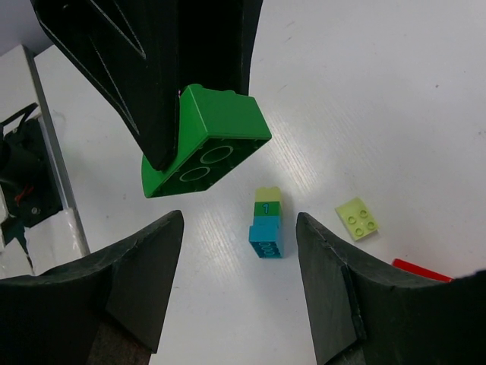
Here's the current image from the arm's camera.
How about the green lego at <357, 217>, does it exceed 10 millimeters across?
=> yes
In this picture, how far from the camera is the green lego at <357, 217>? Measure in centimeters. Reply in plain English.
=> In this image, the depth of the green lego at <357, 217> is roughly 35.5 centimeters.
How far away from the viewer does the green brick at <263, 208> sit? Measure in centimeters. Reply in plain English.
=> The distance between the lens and the green brick at <263, 208> is 36.4 centimeters.
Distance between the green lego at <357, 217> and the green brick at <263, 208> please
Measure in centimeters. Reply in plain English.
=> Straight-line distance, the green lego at <357, 217> to the green brick at <263, 208>: 11.2 centimeters.
